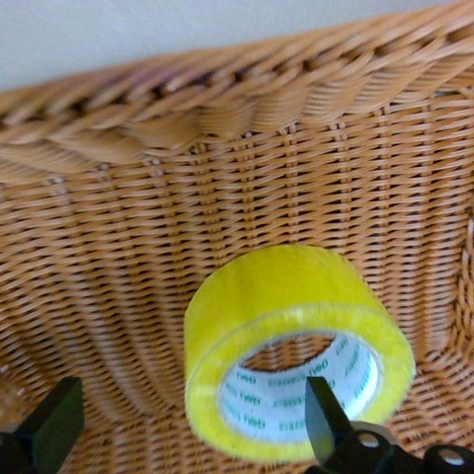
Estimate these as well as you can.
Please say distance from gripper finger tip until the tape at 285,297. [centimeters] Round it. Approximately 5 centimeters
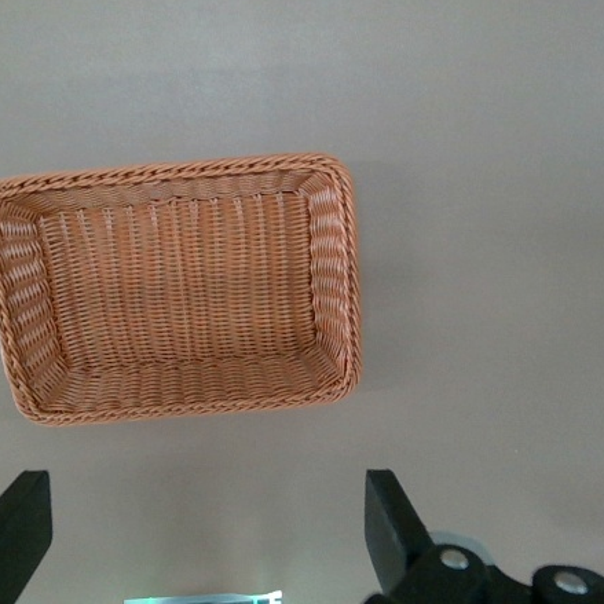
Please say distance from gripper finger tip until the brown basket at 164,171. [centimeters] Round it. Approximately 36 centimeters
